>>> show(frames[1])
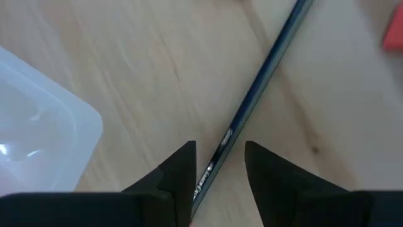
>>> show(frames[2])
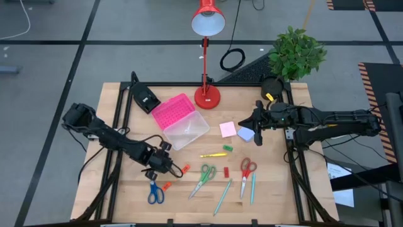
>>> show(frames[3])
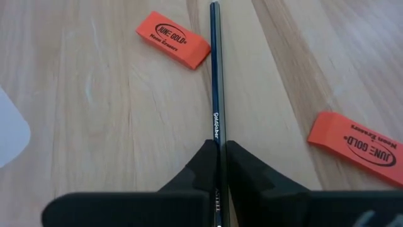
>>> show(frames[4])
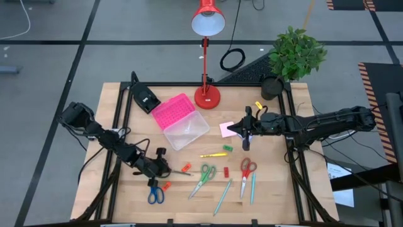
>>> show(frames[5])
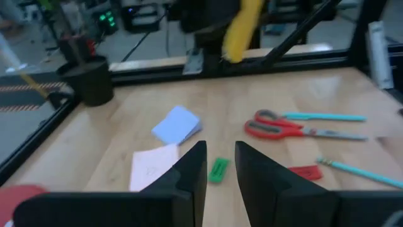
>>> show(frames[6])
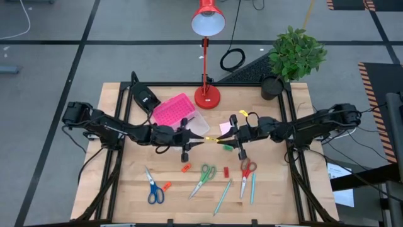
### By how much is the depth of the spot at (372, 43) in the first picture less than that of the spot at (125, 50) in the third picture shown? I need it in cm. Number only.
4.1

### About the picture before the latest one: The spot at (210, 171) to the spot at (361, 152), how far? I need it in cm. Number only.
23.4

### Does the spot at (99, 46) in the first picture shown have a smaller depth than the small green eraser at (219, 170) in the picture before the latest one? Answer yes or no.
Yes.

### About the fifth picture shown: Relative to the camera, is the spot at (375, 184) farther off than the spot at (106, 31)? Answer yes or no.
No.

